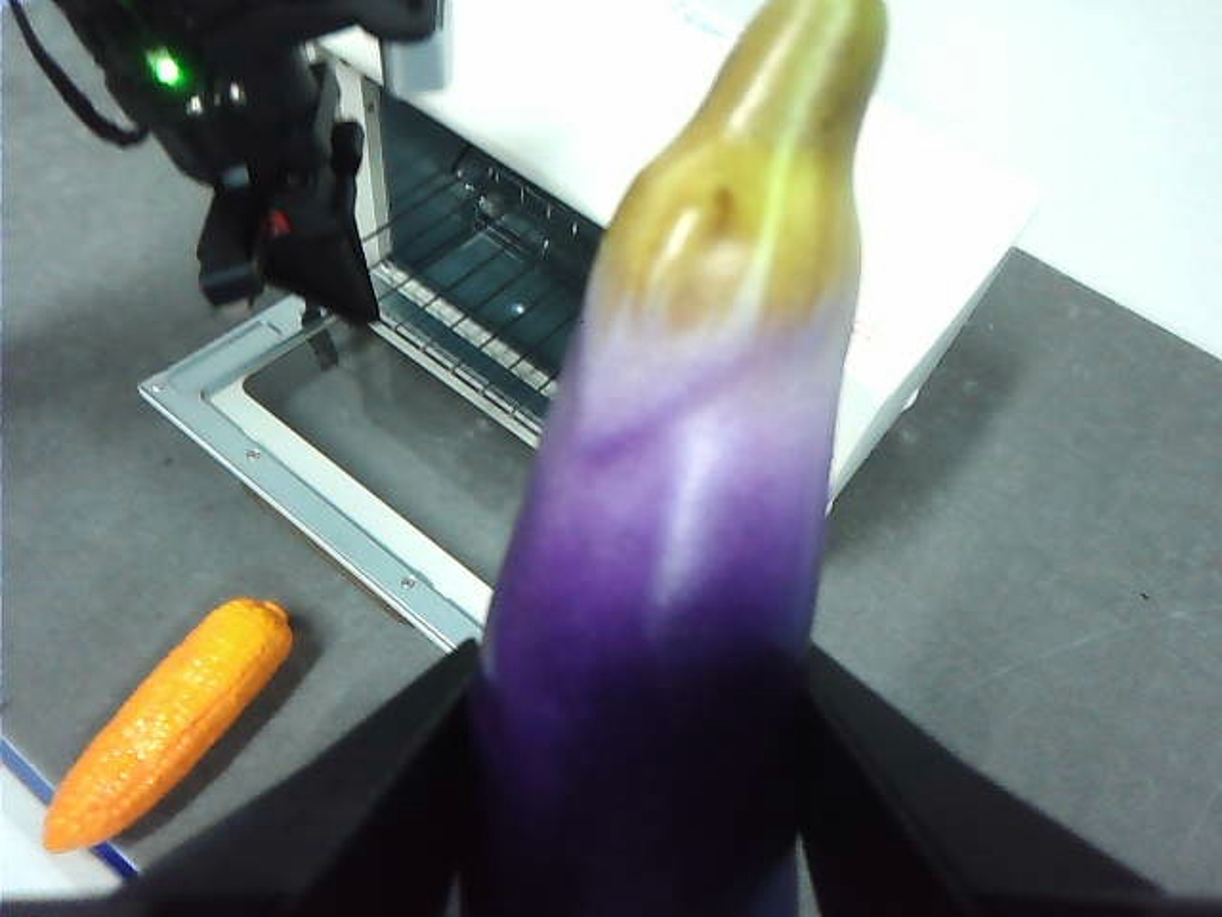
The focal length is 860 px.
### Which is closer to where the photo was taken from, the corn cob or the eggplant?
eggplant

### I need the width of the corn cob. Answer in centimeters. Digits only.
4.5

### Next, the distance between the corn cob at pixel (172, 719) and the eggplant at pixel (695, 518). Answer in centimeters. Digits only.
39.6

